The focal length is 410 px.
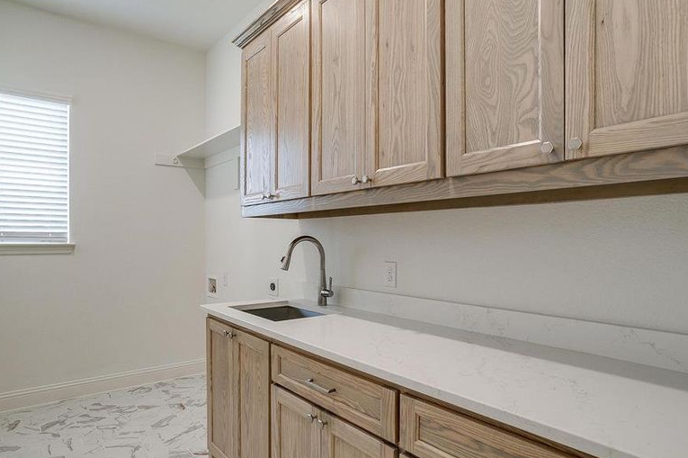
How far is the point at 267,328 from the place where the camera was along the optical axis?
5.46 feet

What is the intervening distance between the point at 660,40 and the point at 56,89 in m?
3.66

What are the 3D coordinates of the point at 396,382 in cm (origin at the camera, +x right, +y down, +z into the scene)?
(14, 41, 111)

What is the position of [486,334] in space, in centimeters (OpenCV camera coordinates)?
(52, 39, 152)

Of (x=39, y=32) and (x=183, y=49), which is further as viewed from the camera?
(x=183, y=49)

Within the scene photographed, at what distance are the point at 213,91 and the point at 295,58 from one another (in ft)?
6.52

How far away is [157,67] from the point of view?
3.57 m

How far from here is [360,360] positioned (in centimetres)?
123

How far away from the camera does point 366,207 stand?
1950 millimetres

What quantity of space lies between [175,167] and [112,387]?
1918 millimetres

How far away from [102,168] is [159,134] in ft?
1.83

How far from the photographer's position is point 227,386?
2.00 meters

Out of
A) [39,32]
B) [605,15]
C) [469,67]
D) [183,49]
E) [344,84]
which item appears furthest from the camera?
[183,49]

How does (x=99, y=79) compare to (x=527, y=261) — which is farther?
(x=99, y=79)

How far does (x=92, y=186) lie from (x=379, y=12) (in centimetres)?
276

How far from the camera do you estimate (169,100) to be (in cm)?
363

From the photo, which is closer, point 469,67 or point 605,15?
point 605,15

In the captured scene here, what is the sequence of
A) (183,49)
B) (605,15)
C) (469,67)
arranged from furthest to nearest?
(183,49)
(469,67)
(605,15)

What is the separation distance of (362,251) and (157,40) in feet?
9.35

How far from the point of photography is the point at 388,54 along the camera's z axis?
4.99 ft

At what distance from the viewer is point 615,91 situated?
3.19 feet

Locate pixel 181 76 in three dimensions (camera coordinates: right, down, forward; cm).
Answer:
(-147, -137, 369)

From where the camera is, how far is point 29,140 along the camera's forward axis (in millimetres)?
2990
